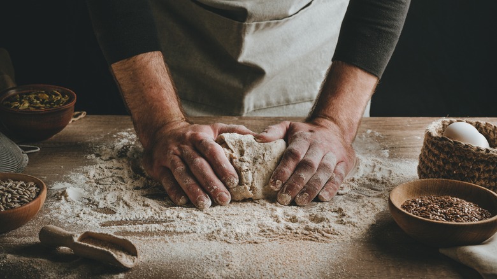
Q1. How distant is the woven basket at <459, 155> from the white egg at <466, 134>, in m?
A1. roughly 0.045 meters

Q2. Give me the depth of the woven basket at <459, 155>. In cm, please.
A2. roughly 91.0 centimeters

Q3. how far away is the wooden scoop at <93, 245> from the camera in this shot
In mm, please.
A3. roughly 822 millimeters

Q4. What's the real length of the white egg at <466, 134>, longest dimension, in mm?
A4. roughly 64 millimeters

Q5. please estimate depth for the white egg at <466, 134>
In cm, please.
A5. roughly 94.0 centimeters

